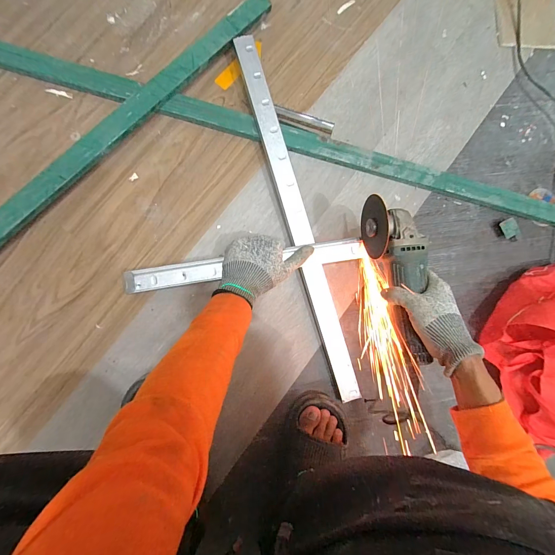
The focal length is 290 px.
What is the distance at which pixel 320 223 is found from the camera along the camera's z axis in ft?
1.92

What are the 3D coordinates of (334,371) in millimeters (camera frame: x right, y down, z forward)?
(108, 178, 553)

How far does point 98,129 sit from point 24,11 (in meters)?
0.27

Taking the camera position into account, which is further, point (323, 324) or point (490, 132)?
point (490, 132)

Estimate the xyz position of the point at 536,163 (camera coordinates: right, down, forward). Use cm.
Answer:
(58.5, -25.7, 66.4)

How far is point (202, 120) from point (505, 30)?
0.71 metres

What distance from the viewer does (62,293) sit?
51.4cm

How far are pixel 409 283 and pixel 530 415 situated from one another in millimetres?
444

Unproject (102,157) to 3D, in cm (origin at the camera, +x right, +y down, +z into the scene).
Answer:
(-30.0, -20.6, 50.3)

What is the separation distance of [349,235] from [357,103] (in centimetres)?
27.8

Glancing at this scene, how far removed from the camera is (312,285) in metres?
0.55

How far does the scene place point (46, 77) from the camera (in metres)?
0.52

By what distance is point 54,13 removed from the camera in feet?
1.75

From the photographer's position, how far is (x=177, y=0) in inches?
22.48

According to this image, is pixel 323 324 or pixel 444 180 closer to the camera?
pixel 323 324

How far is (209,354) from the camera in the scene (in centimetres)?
30.8

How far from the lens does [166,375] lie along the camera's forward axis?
0.890 ft

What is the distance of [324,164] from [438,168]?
0.25m

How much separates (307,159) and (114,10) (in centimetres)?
45.5

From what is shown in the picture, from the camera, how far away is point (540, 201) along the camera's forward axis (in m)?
0.66

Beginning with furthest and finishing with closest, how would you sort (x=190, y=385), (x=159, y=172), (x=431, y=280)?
(x=159, y=172), (x=431, y=280), (x=190, y=385)

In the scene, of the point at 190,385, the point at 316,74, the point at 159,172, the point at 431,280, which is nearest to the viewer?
the point at 190,385

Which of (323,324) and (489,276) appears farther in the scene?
(489,276)
